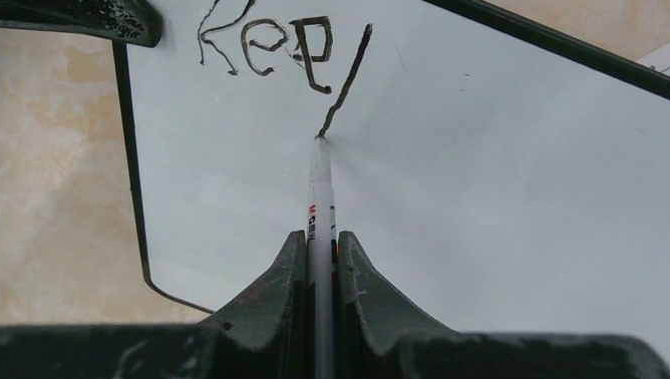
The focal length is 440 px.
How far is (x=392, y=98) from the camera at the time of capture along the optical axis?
0.524 ft

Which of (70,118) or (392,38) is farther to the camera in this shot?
(70,118)

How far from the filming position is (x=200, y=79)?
17.3 centimetres

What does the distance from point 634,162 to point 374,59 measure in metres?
0.103

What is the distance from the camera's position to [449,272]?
234 mm

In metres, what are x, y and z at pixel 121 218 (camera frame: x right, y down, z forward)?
(-0.178, 0.024, 0.362)

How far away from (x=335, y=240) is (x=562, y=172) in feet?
0.330

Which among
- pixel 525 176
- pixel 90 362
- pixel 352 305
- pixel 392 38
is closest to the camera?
pixel 90 362

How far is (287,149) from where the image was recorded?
0.191m

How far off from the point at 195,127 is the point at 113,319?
0.829ft

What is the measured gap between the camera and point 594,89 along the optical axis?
0.140m

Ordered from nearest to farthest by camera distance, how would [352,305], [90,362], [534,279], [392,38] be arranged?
[90,362] → [352,305] → [392,38] → [534,279]

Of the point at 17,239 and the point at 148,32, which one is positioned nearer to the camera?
the point at 148,32

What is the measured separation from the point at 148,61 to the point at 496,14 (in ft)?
0.429

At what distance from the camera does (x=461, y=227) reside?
20.5 centimetres

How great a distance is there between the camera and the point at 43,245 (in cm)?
36.0

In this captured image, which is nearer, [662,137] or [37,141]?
[662,137]

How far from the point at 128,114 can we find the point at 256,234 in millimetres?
91

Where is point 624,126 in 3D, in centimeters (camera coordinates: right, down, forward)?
(10.0, -2.2, 14.7)

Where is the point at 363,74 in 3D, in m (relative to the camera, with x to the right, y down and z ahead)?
(0.010, -0.041, 0.155)

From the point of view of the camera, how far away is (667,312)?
0.722 feet

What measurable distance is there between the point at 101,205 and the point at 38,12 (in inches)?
9.40

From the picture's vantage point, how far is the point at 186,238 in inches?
10.54
